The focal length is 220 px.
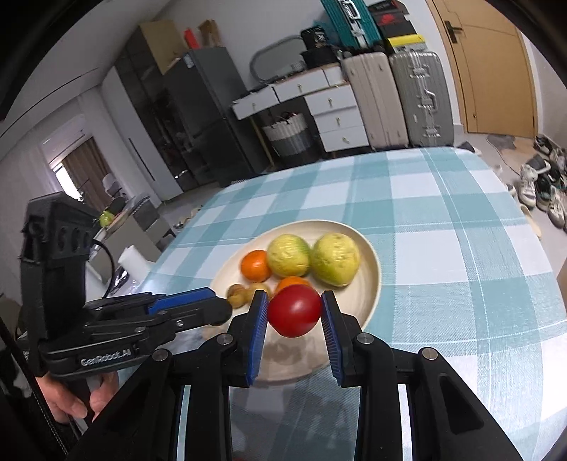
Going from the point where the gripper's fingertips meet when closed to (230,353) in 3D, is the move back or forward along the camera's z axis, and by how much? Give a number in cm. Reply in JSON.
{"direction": "back", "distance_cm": 5.7}

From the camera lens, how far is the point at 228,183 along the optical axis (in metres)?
2.180

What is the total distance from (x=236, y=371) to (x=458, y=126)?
226.8cm

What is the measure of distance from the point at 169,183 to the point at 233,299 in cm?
318.5

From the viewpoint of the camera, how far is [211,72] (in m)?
1.401

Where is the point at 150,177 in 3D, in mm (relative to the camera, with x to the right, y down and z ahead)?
(-2258, -1065, 2764)

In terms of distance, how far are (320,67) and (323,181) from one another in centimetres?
133.5

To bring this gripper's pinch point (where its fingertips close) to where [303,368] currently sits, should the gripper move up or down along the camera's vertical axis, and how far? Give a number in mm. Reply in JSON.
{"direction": "down", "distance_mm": 61}

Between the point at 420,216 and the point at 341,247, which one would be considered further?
the point at 420,216

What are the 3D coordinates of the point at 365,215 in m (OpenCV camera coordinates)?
(0.100, -0.041, 0.288)

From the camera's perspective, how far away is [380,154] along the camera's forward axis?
0.415 meters

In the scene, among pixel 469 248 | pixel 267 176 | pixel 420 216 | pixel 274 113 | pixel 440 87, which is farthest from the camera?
pixel 274 113

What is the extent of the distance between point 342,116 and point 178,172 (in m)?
2.227

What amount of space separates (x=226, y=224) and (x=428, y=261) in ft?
1.213

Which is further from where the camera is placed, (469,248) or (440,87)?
(440,87)

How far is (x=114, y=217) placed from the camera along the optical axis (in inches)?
41.53

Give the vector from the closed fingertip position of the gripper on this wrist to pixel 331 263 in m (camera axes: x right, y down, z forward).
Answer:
(0.033, -0.021, 0.064)

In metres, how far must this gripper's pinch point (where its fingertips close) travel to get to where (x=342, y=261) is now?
0.078

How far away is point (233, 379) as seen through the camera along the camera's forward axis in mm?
63

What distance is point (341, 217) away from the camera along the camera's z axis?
30.5 centimetres

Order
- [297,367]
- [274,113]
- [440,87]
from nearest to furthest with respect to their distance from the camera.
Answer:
[297,367], [440,87], [274,113]

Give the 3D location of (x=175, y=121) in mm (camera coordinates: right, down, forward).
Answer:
(-1344, -1422, 1922)

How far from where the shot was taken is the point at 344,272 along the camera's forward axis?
19.2cm

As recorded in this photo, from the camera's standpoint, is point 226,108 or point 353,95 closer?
point 353,95

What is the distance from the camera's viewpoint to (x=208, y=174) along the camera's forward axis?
7.814 feet

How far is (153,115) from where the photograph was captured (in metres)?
1.908

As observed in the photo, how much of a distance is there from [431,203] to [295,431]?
1.006ft
